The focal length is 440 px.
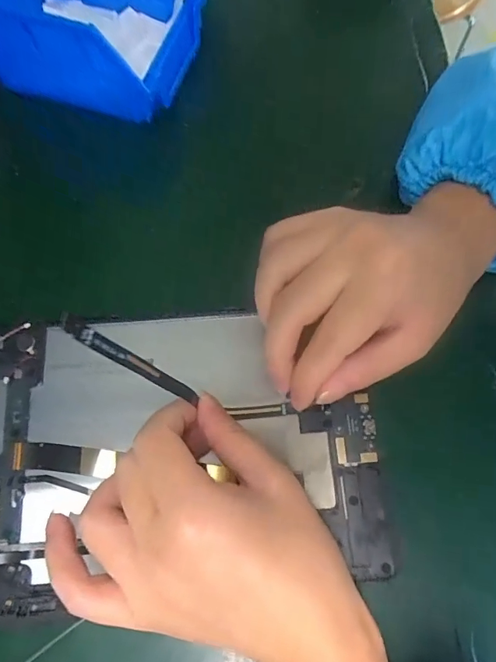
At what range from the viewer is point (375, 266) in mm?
201

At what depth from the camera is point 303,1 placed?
75.6 cm

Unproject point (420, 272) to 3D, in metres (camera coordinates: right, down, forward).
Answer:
(0.079, -0.025, 0.203)

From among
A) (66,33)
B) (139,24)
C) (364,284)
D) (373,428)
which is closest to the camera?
(364,284)

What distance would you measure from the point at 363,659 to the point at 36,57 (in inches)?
15.25

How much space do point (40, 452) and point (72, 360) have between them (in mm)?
51

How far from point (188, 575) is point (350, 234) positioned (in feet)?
0.54

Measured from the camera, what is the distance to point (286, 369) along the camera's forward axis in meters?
0.22

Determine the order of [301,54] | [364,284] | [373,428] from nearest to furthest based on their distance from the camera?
1. [364,284]
2. [373,428]
3. [301,54]

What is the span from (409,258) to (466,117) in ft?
0.36

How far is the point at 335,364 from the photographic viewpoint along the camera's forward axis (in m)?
0.20

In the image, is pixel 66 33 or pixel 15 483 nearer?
pixel 15 483

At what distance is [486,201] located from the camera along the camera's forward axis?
0.25 meters

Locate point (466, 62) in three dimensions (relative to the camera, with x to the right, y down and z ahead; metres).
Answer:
(0.130, -0.157, 0.282)

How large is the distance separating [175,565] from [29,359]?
14.6 cm

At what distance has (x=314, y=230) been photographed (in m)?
0.22

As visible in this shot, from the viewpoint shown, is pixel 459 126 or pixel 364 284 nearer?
pixel 364 284

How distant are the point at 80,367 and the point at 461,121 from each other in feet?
0.82

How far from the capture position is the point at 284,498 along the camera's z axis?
0.18 m

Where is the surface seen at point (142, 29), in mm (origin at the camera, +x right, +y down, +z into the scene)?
(-77, -218, 352)

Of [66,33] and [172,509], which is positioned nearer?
[172,509]

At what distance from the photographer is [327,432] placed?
0.23m

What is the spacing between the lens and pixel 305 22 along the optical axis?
80.1 centimetres
